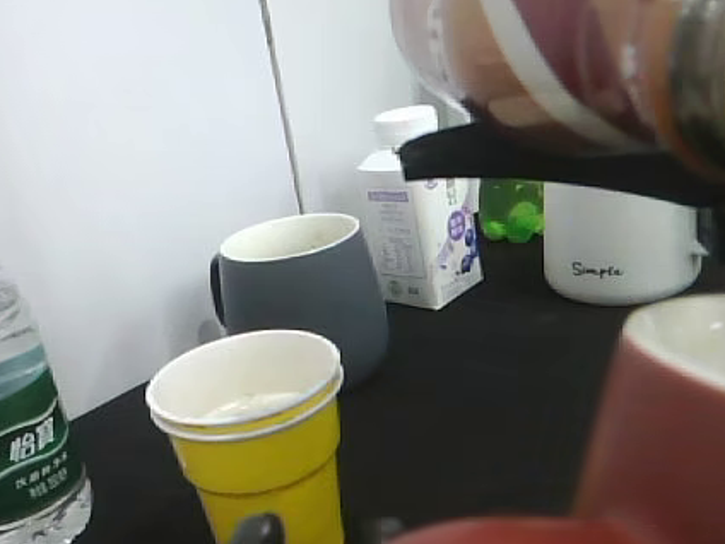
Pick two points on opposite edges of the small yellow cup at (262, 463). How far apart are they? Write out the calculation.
Actual size ~ 5.8 cm
Edges: (178, 463), (337, 463)
Size in the image = 337 - 178 = 159 px
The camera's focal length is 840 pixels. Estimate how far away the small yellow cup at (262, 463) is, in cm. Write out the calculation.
Depth = focal length * actual size / size in the image = 840 * 5.8 / 159 = 30.6 cm
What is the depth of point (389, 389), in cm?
45.5
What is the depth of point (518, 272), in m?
0.58
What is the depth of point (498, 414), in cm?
40.7
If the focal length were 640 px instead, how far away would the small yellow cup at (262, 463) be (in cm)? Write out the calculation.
Depth = focal length * actual size / size in the image = 640 * 5.8 / 159 = 23.3 cm
